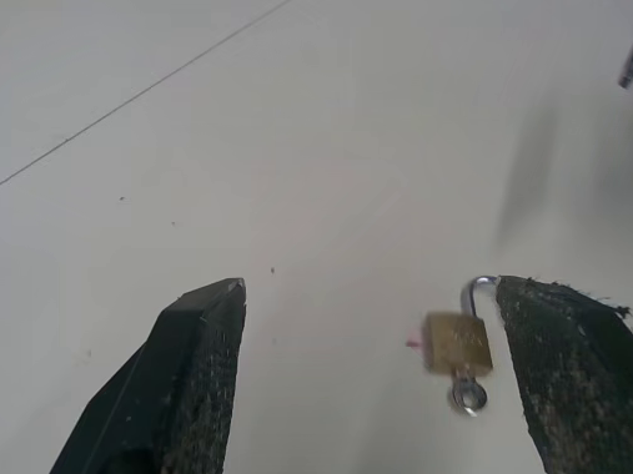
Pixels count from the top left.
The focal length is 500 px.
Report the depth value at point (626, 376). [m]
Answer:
About 0.062 metres.
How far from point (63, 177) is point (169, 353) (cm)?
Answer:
roughly 22.1 centimetres
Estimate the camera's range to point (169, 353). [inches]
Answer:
2.7 inches.
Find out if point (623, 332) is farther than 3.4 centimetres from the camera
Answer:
yes
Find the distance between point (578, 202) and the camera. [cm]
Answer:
That's 25.4 centimetres.
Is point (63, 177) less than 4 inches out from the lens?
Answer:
no
